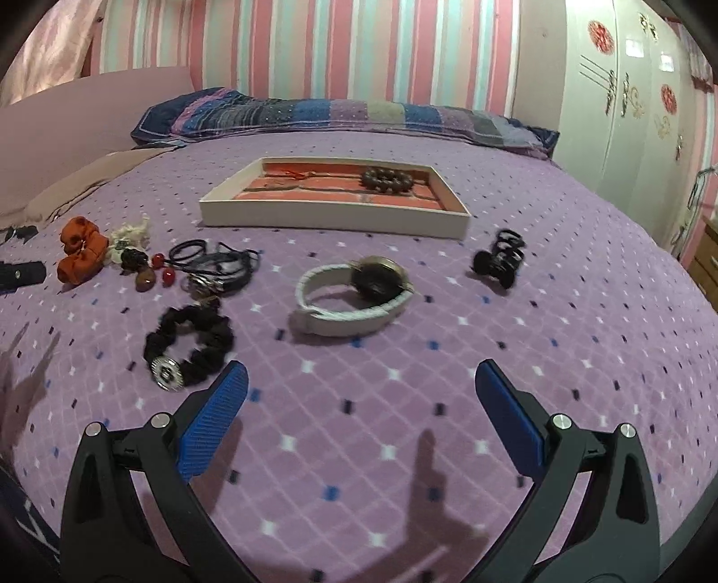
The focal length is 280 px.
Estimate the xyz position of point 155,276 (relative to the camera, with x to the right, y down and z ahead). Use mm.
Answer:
(-204, -9, 225)

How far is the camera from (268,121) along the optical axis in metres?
1.036

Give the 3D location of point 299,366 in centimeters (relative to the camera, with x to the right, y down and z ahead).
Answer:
(-3.7, 5.1, 16.6)

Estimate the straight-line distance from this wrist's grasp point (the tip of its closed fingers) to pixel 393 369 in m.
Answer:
0.048

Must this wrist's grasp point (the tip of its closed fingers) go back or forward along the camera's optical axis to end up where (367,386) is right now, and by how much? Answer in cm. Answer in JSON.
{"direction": "forward", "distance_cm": 2.9}

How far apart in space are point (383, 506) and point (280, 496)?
0.052 meters

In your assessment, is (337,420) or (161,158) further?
(161,158)

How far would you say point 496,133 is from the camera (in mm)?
1080

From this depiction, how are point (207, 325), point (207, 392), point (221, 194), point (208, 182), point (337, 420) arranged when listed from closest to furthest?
1. point (207, 392)
2. point (337, 420)
3. point (207, 325)
4. point (221, 194)
5. point (208, 182)

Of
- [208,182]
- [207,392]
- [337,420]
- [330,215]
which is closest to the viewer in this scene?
[207,392]

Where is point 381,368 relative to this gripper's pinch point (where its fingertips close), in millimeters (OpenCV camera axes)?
(13, 16, 40)

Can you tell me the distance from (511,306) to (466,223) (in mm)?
125

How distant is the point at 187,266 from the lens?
23.9 centimetres

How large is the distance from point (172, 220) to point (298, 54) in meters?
1.712

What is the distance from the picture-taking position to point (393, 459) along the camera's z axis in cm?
12.5

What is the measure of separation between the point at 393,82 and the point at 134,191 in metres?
1.614

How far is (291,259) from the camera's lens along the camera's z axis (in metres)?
0.259

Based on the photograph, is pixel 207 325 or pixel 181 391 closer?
pixel 181 391

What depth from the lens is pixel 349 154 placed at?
0.648 m

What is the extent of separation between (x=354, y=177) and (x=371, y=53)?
150.2 centimetres

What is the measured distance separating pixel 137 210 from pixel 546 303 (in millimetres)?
627

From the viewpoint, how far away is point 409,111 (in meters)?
1.045

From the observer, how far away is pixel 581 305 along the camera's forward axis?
221 mm

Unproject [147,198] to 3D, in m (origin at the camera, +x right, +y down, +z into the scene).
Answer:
(-0.427, -0.175, 0.421)

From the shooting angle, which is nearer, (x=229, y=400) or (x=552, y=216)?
(x=229, y=400)

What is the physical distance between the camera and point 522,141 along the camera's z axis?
106.8cm

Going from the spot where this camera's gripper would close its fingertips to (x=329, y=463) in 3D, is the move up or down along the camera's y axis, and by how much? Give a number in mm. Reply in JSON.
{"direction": "down", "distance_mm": 56}
